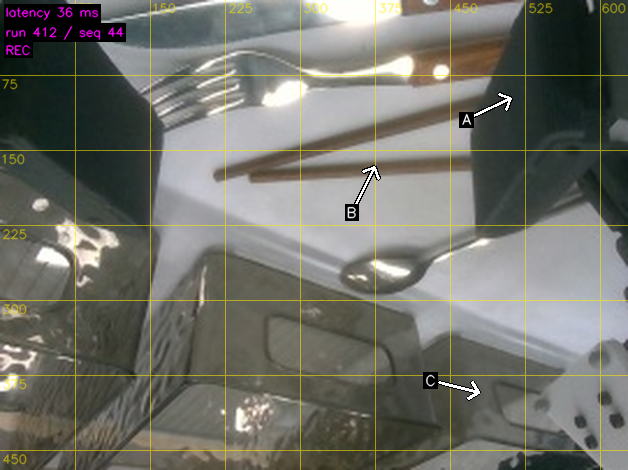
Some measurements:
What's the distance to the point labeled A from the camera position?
7.2 cm.
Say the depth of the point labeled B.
Maybe 23.4 cm.
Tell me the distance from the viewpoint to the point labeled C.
Depth: 32.8 cm.
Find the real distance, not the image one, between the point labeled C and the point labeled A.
That's roughly 29.7 cm.
